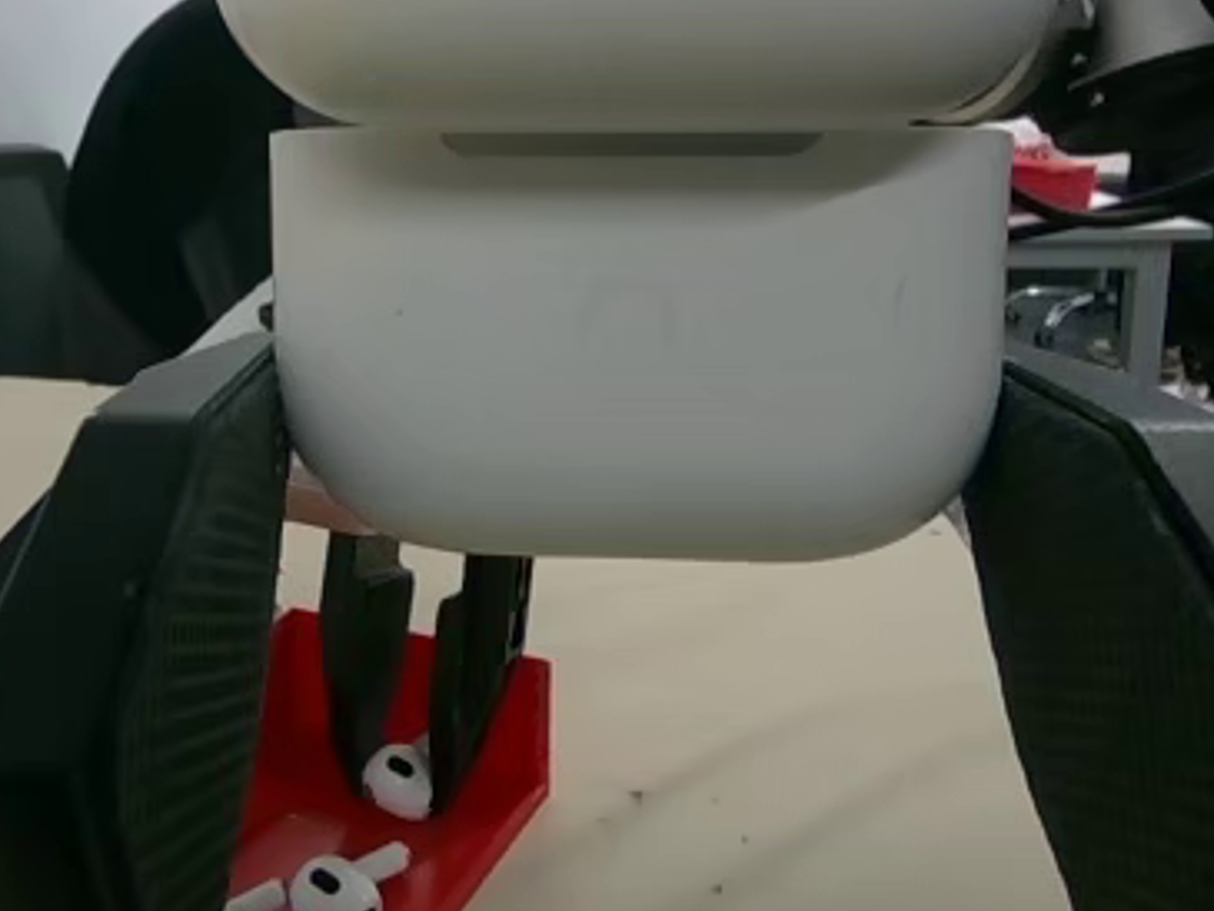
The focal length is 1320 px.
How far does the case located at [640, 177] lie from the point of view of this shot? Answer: 9 cm
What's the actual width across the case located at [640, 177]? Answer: 3 cm
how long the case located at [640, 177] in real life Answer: 5 cm
